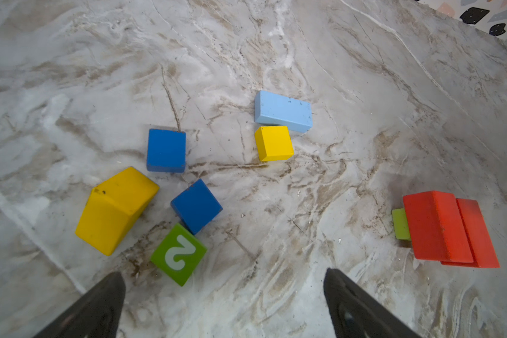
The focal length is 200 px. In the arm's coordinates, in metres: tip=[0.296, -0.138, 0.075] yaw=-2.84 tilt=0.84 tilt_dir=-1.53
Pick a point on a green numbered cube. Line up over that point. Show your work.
Green numbered cube: pixel (178, 255)
Spot straight below the gripper: (198, 270)
Gap right in the picture ≈ -0.018 m
Gap up in the picture ≈ 0.011 m
Picture right, in the arm's axes = (cos(yaw), sin(yaw)) = (cos(-2.84), sin(-2.84)) = (-0.955, -0.297)
Picture up, in the arm's axes = (-sin(yaw), cos(yaw)) = (0.297, -0.955)
Move = gap right · picture right + gap up · picture up = -0.018 · (-0.955, -0.297) + 0.011 · (0.297, -0.955) = (0.020, -0.005) m
Goal = tip + move = (0.296, -0.138) + (0.020, -0.005) = (0.316, -0.143) m
Length of the move = √(0.020² + (-0.005)²) = 0.021 m
Already lined up (within 0.02 m)? 0.021 ≥ 0.02, so no
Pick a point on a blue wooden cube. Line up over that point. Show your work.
Blue wooden cube: pixel (166, 147)
Spot straight below the gripper: (198, 270)
Gap right in the picture ≈ -0.033 m
Gap up in the picture ≈ 0.087 m
Picture right, in the arm's axes = (cos(yaw), sin(yaw)) = (cos(-2.84), sin(-2.84)) = (-0.955, -0.297)
Picture up, in the arm's axes = (-sin(yaw), cos(yaw)) = (0.297, -0.955)
Move = gap right · picture right + gap up · picture up = -0.033 · (-0.955, -0.297) + 0.087 · (0.297, -0.955) = (0.057, -0.073) m
Goal = tip + move = (0.296, -0.138) + (0.057, -0.073) = (0.353, -0.211) m
Length of the move = √(0.057² + (-0.073)²) = 0.093 m
Already lined up (within 0.02 m)? 0.093 ≥ 0.02, so no
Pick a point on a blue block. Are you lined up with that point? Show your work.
Blue block: pixel (280, 110)
Spot straight below the gripper: (198, 270)
Gap right in the picture ≈ 0.077 m
Gap up in the picture ≈ 0.140 m
Picture right, in the arm's axes = (cos(yaw), sin(yaw)) = (cos(-2.84), sin(-2.84)) = (-0.955, -0.297)
Picture up, in the arm's axes = (-sin(yaw), cos(yaw)) = (0.297, -0.955)
Move = gap right · picture right + gap up · picture up = 0.077 · (-0.955, -0.297) + 0.140 · (0.297, -0.955) = (-0.032, -0.157) m
Goal = tip + move = (0.296, -0.138) + (-0.032, -0.157) = (0.264, -0.295) m
Length of the move = √((-0.032)² + (-0.157)²) = 0.160 m
Lined up (within 0.02 m)? 0.160 ≥ 0.02, so no
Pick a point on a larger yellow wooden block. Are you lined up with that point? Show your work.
Larger yellow wooden block: pixel (120, 197)
Spot straight below the gripper: (198, 270)
Gap right in the picture ≈ -0.059 m
Gap up in the picture ≈ 0.045 m
Picture right, in the arm's axes = (cos(yaw), sin(yaw)) = (cos(-2.84), sin(-2.84)) = (-0.955, -0.297)
Picture up, in the arm's axes = (-sin(yaw), cos(yaw)) = (0.297, -0.955)
Move = gap right · picture right + gap up · picture up = -0.059 · (-0.955, -0.297) + 0.045 · (0.297, -0.955) = (0.070, -0.025) m
Goal = tip + move = (0.296, -0.138) + (0.070, -0.025) = (0.366, -0.163) m
Length of the move = √(0.070² + (-0.025)²) = 0.074 m
Lined up (within 0.02 m)? 0.074 ≥ 0.02, so no
